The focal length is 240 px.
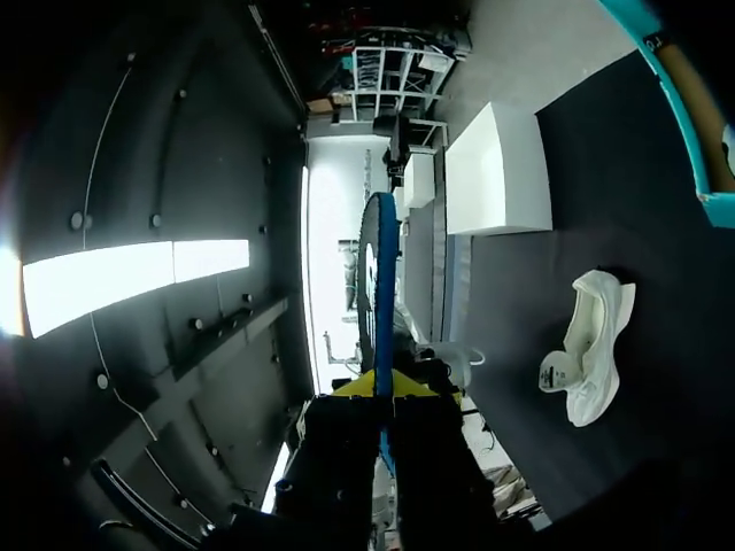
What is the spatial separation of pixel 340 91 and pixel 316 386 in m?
6.076

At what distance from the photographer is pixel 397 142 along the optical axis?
121.30 inches

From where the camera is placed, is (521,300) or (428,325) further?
(428,325)

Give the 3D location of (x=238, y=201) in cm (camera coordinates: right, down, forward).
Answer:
(-244.4, -135.4, 332.8)

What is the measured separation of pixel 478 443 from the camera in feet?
7.019

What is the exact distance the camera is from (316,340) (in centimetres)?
516.6

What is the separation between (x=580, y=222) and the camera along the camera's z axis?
353 mm

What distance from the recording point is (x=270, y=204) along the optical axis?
4.539 meters

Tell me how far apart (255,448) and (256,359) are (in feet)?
5.760

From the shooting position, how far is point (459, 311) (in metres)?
1.083

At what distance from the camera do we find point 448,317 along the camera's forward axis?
126.0 centimetres

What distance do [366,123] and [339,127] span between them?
58.9cm

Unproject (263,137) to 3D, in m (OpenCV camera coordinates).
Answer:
(-2.432, -2.917, 3.748)

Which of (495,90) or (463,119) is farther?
(463,119)

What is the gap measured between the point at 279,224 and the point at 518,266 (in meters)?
4.938

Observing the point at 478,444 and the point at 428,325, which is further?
the point at 478,444

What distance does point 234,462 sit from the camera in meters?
2.407

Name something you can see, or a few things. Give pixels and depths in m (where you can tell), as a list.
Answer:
- insole [377, 287]
- white box [505, 172]: 0.414 m
